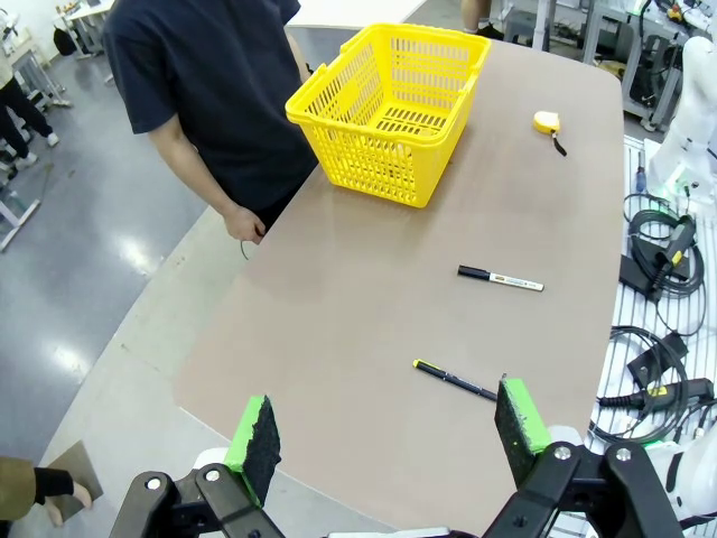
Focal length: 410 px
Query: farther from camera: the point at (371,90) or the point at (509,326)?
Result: point at (371,90)
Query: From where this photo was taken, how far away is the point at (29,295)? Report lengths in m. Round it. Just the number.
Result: 1.90
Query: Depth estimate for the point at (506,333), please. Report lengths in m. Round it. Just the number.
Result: 0.56
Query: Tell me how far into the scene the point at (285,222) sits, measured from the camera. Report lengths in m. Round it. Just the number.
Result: 0.71
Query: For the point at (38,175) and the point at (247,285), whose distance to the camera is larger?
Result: point at (38,175)
